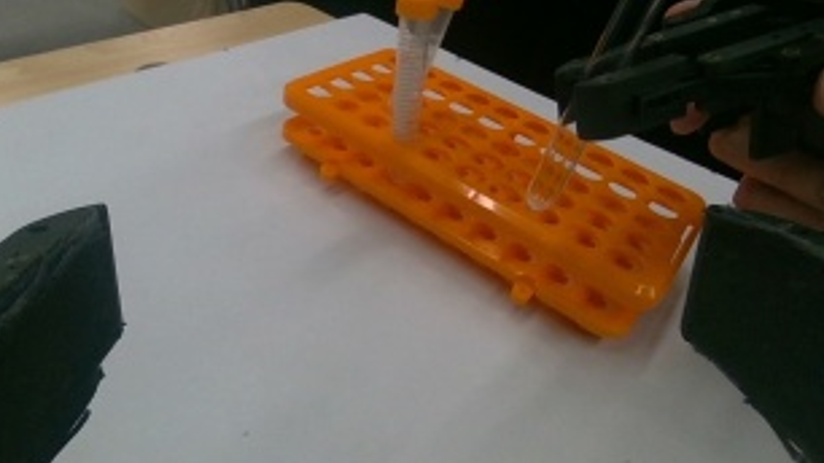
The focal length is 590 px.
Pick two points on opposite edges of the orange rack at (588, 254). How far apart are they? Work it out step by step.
True size ~ 24.0 cm
Edges: (285, 87), (670, 280)
Apparent size = sqrt((670 - 285)**2 + (280 - 87)**2) = 431 px
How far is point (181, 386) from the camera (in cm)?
24.6
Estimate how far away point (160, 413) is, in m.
0.23
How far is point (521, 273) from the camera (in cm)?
30.6
